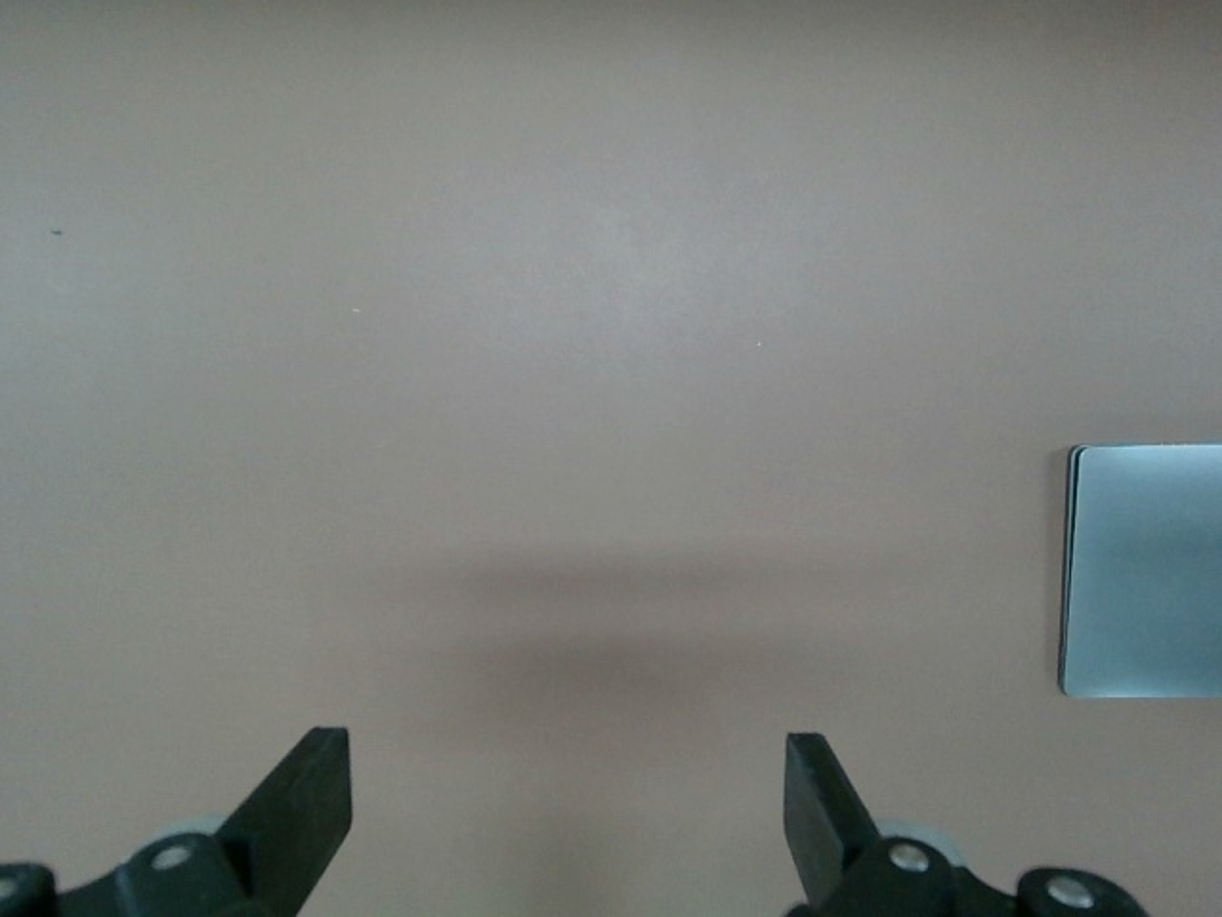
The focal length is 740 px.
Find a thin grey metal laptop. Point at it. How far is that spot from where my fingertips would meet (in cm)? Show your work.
Where the fingertips would meet: pixel (570, 746), depth ≈ 16.4 cm
Thin grey metal laptop: pixel (1142, 520), depth ≈ 59.1 cm
Forward = object depth − fingertip depth = 59.1 − 16.4 = 42.7 cm
Right of the fingertips ≈ 43.4 cm
Down from the fingertips ≈ -1.9 cm
Distance = √(forward² + right² + down²) = √(42.7² + 43.4² + (-1.9)²) = 60.9 cm
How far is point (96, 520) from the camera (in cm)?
63.1
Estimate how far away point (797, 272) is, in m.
0.587
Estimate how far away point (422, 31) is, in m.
0.579
